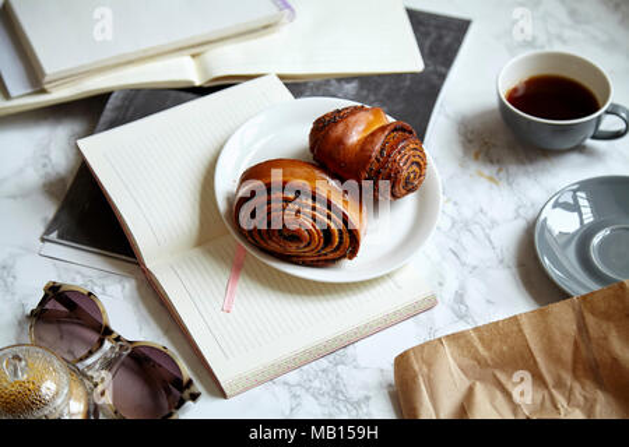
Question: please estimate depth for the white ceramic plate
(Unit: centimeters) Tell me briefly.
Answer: Depth: 79.5 cm.

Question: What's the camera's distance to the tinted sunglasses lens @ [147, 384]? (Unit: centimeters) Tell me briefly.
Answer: Depth: 69.9 cm.

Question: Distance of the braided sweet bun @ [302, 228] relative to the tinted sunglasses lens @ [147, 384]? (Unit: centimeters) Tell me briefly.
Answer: Around 15.3 cm.

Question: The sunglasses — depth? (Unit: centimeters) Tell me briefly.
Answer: About 70.4 cm from the camera.

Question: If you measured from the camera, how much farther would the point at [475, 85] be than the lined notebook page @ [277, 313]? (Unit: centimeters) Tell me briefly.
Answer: About 15.7 cm.

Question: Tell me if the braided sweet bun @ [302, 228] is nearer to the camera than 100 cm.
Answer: Yep.

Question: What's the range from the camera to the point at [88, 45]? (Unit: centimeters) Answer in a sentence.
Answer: That's 84.2 cm.

